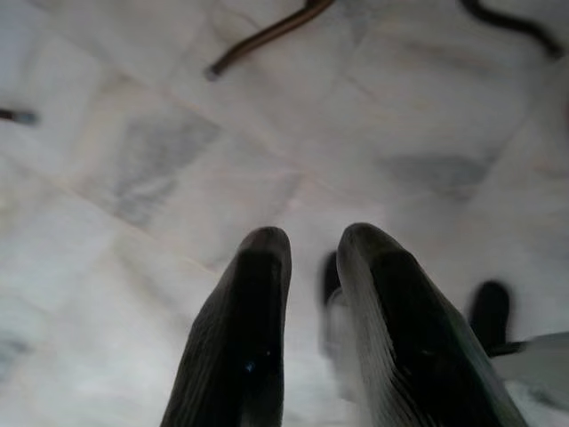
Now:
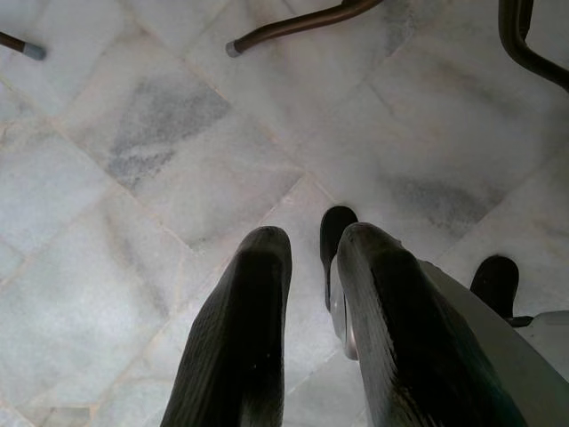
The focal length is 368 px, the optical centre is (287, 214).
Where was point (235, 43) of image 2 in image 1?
[212, 67]
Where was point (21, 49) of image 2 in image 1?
[11, 118]
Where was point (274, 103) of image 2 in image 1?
[260, 115]
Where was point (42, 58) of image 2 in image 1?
[33, 123]
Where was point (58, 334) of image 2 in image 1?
[97, 386]
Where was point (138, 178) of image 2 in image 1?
[146, 214]
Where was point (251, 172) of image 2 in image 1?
[252, 184]
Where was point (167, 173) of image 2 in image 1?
[173, 203]
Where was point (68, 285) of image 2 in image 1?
[98, 333]
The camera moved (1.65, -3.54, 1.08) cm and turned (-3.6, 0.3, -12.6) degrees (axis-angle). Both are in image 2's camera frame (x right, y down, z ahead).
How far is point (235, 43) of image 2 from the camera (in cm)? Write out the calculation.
Same point in image 1: (212, 67)
Lens distortion: small
Without the rotation = (212, 67) rotated by (3.6, -0.3, 12.6) degrees = (245, 26)
Parallax in y = 26 - 43 = -17 px
Pixels from centre = 26 - 214 = -188 px
Depth = (focal length * move down - pixels from centre * move ahead) / parallax = (368 * (-3.54) - (-188) * 1.08) / (-17) = (-1302.72 - (-203.04)) / (-17) = -1099.68 / (-17) = 64.7 cm
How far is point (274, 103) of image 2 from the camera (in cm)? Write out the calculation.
Same point in image 1: (260, 115)
Lens distortion: small
Without the rotation = (260, 115) rotated by (3.6, -0.3, 12.6) degrees = (283, 86)
Parallax in y = 86 - 103 = -17 px
Pixels from centre = 86 - 214 = -128 px
Depth = (focal length * move down - pixels from centre * move ahead) / parallax = (368 * (-3.54) - (-128) * 1.08) / (-17) = (-1302.72 - (-138.24)) / (-17) = -1164.48 / (-17) = 68.5 cm
